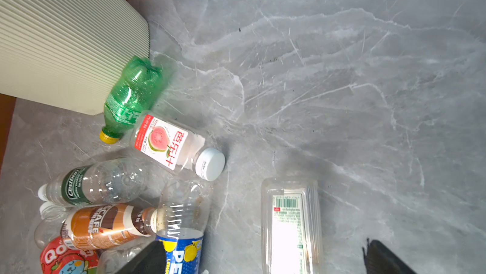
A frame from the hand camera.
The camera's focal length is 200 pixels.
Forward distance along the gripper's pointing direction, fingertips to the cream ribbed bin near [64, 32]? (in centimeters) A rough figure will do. 26 cm
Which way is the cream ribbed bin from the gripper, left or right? left
